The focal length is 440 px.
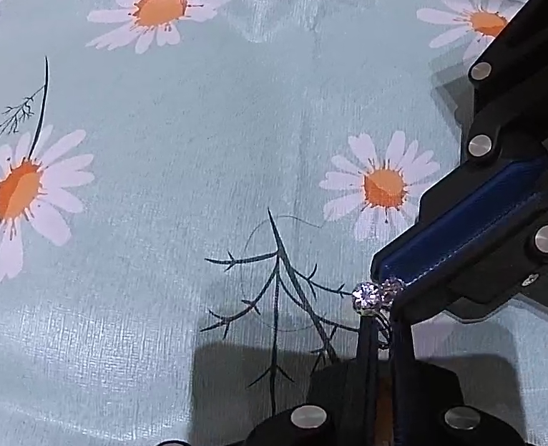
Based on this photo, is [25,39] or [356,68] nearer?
[356,68]

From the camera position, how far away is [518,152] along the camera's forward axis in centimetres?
10.5

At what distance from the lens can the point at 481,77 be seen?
11.9 centimetres

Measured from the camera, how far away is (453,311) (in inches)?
4.51

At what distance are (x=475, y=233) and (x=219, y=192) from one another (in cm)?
7.9

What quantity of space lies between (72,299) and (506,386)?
0.410 feet

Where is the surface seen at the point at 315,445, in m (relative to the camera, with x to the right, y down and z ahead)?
(0.006, 0.042, 0.076)

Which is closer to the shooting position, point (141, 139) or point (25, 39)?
point (141, 139)

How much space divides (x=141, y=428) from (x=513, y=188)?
120mm

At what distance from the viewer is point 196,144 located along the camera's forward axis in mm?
147

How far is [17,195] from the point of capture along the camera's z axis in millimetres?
136

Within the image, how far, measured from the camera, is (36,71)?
17.1cm

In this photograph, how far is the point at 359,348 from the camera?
10.2 cm

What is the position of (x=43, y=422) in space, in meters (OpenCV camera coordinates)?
(-0.069, 0.054, 0.104)

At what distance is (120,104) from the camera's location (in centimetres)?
15.6

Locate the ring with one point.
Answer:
[374, 296]

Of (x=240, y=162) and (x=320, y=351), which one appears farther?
(x=240, y=162)

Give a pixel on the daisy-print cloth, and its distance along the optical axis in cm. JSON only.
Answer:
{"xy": [211, 129], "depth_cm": 15.0}
